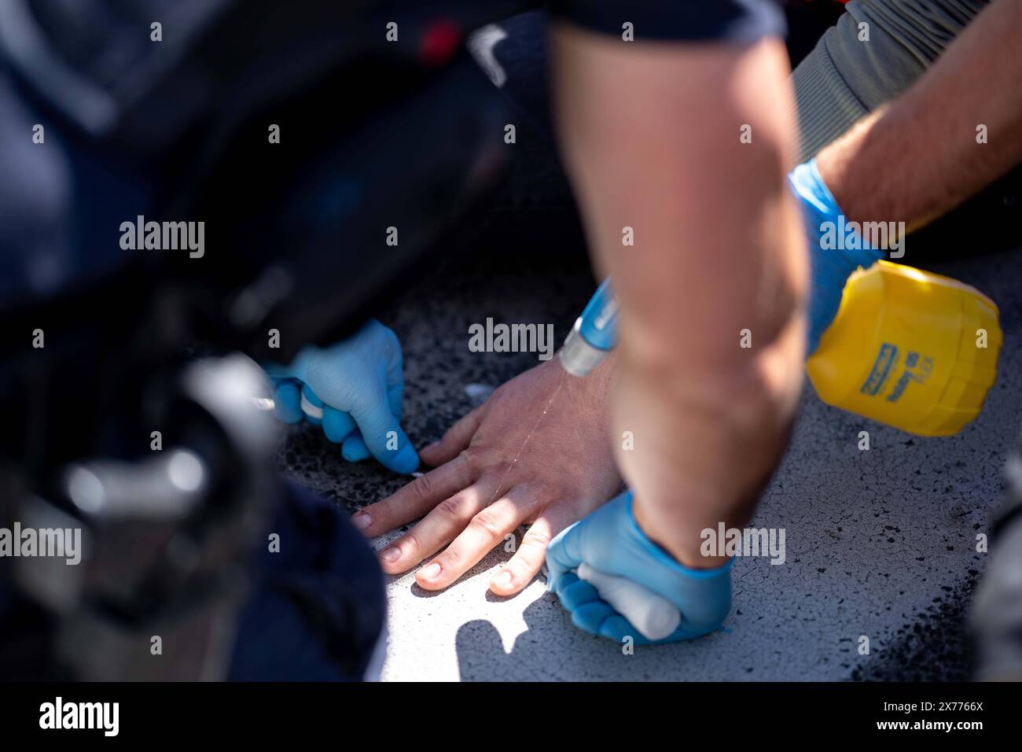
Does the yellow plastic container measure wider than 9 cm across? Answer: yes
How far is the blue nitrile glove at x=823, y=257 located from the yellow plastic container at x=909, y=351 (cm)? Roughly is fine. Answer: 9
